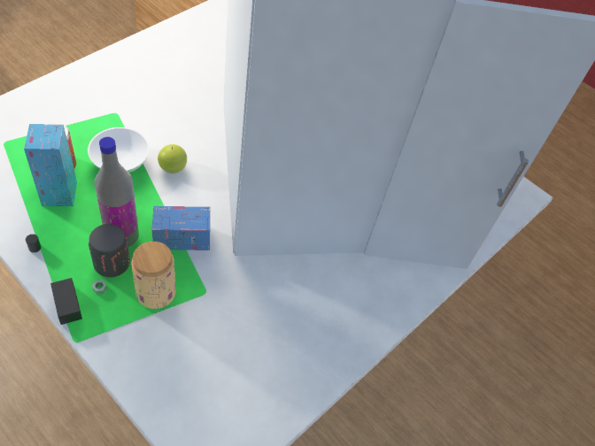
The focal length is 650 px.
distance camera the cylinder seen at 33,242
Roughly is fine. 5 feet or so.
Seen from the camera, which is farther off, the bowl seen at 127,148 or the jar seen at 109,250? The bowl, I'd say.
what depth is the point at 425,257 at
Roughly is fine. That's 5 feet.
